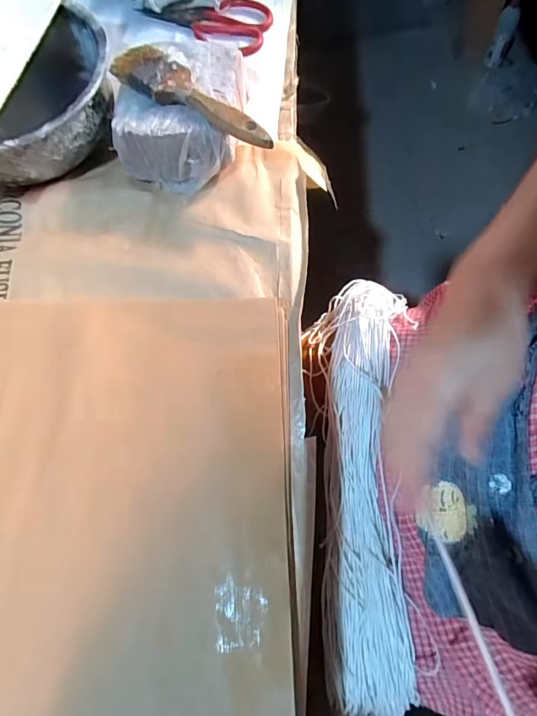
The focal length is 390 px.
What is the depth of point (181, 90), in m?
0.35
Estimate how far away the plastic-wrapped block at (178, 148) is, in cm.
39.5
